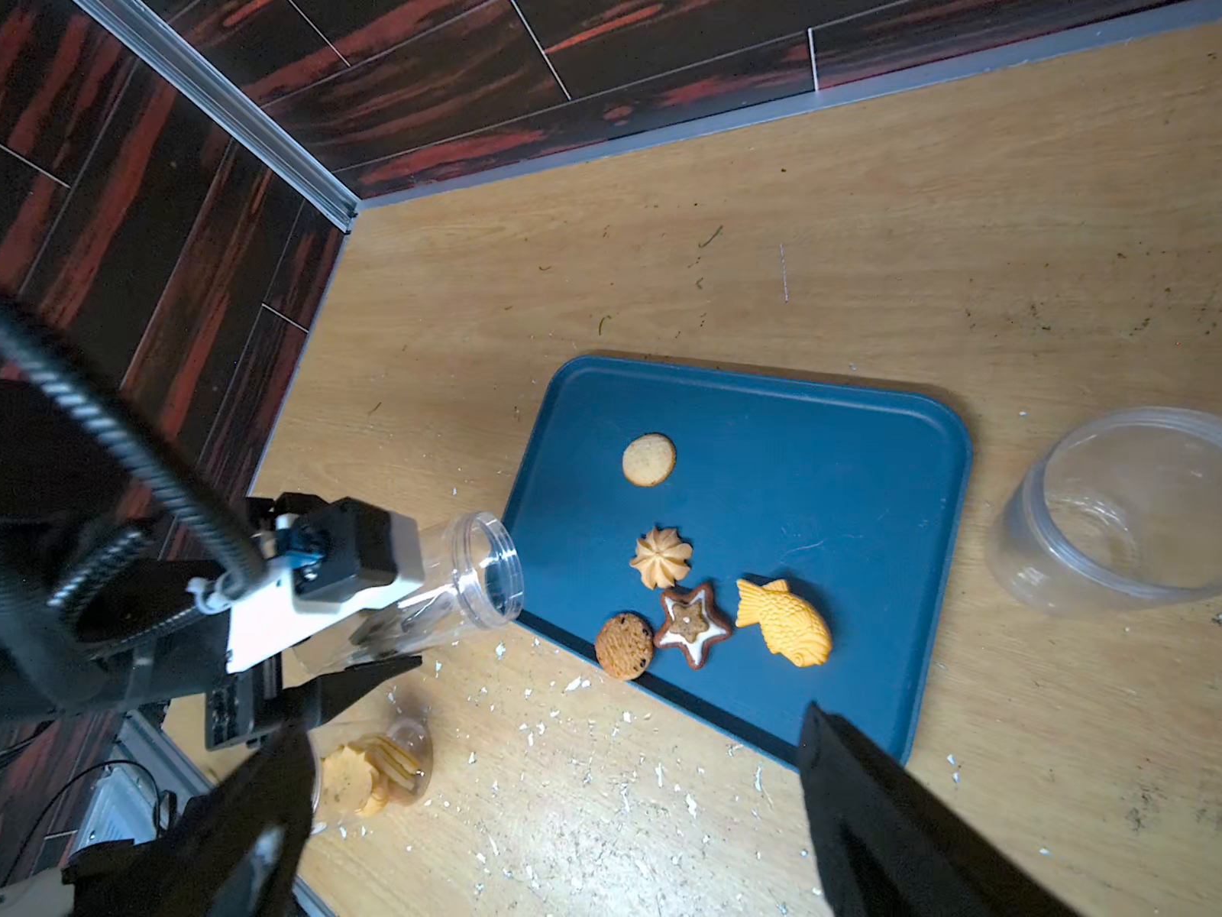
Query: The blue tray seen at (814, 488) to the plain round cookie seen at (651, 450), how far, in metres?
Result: 0.115
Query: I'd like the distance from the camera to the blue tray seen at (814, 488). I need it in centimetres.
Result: 33.7
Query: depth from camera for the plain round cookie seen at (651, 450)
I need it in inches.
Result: 15.6
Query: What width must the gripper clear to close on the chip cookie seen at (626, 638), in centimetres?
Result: 4.2
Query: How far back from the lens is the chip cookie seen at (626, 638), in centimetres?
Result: 35.7
